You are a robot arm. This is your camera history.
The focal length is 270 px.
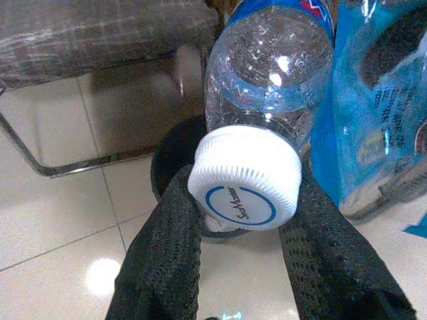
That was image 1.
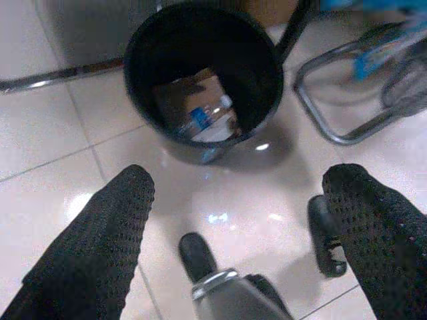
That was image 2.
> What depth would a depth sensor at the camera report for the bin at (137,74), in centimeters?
45.2 cm, roughly.
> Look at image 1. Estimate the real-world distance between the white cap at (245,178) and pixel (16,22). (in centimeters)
50.9 cm or so.
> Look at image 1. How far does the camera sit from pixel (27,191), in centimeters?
Depth: 71.4 cm.
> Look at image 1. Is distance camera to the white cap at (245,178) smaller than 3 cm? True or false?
False
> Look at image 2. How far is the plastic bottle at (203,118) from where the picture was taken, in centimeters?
Roughly 58.0 cm from the viewpoint.
